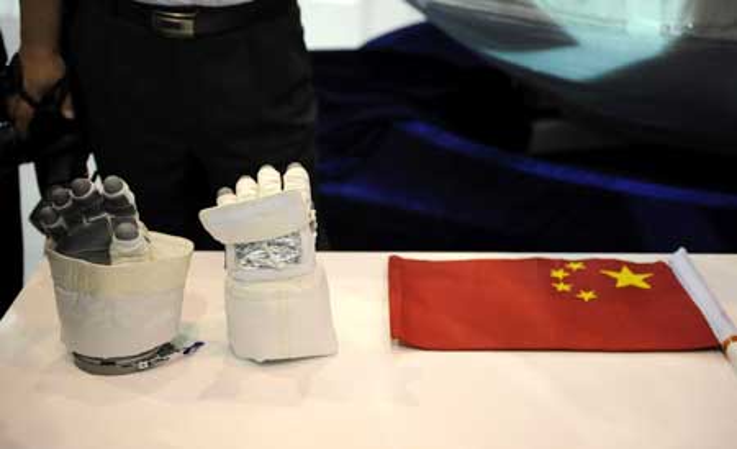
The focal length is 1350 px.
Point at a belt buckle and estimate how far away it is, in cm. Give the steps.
Pixel: (174, 23)
Edges: (151, 20), (194, 27)
Size in pixels = √((194 - 151)² + (27 - 20)²) = 44 px
Real size ≈ 6.6 cm
Depth = focal length · real size / size in pixels = 1350 · 6.6 / 44 = 202.5 cm
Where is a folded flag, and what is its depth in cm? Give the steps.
Pixel: (542, 305)
Edges: (392, 299), (703, 315)
Size in pixels = √((703 - 392)² + (315 - 299)²) = 311 px
Real size ≈ 43.0 cm
Depth = focal length · real size / size in pixels = 1350 · 43.0 / 311 = 186.7 cm
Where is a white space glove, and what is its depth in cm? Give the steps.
Pixel: (272, 267)
Edges: (261, 167), (287, 358)
Size in pixels = √((287 - 261)² + (358 - 167)²) = 193 px
Real size ≈ 24.1 cm
Depth = focal length · real size / size in pixels = 1350 · 24.1 / 193 = 168.6 cm
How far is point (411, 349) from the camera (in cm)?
178.7
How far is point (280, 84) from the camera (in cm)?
215.4
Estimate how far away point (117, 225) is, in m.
1.67
